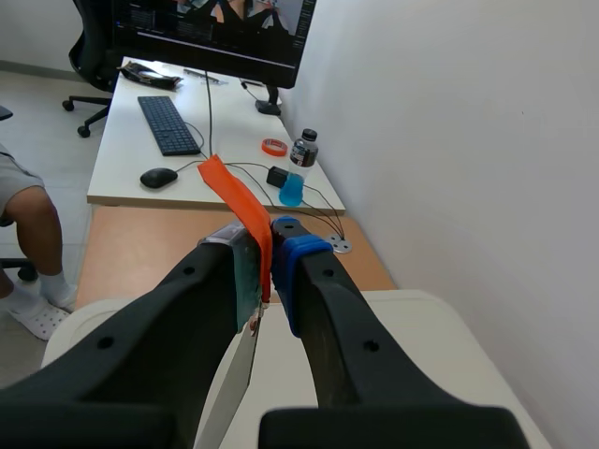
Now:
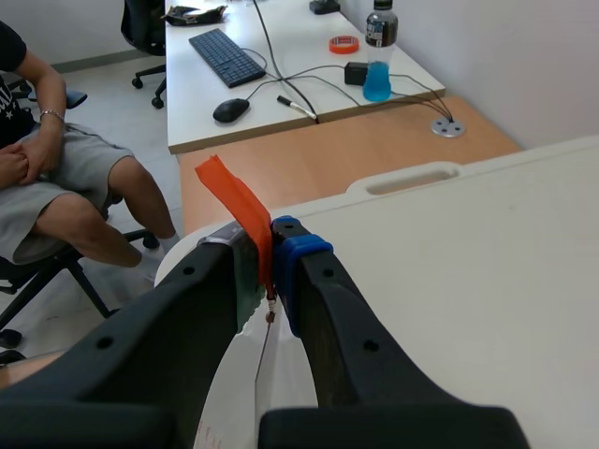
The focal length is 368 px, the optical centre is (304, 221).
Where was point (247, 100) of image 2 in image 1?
[176, 172]
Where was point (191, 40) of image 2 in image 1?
[140, 99]
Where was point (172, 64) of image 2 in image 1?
[115, 115]
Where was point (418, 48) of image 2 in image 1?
[333, 170]
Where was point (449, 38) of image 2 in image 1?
[355, 173]
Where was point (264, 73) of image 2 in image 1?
[199, 152]
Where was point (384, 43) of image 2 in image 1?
[303, 164]
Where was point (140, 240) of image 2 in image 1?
[16, 270]
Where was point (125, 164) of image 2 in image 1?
[32, 193]
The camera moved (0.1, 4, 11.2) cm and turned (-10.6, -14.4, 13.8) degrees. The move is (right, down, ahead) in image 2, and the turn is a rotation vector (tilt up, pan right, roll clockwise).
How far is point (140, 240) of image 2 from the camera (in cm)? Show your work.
Match in image 1: (16, 270)
Lens distortion: too large to triangulate
Depth ≈ 153.6 cm
